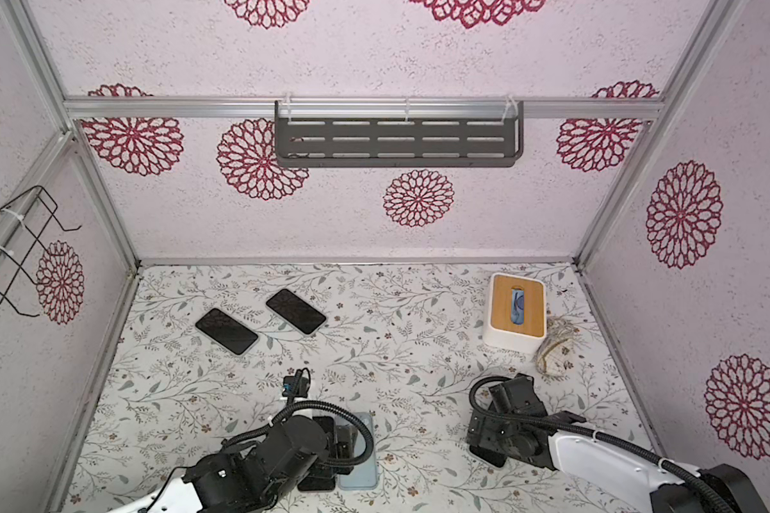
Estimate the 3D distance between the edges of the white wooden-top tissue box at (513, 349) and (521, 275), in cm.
19.2
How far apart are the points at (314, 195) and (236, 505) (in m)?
0.770
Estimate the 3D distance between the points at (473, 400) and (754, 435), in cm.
46.4
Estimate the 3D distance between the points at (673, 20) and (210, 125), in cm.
88.1
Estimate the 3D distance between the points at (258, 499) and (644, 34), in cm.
101.3
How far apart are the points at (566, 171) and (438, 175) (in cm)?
29.0
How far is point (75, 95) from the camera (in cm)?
93.0
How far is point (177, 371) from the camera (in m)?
1.030
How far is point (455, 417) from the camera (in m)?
0.964
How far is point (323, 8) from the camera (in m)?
0.817
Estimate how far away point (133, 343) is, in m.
1.081
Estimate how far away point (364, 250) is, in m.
1.265
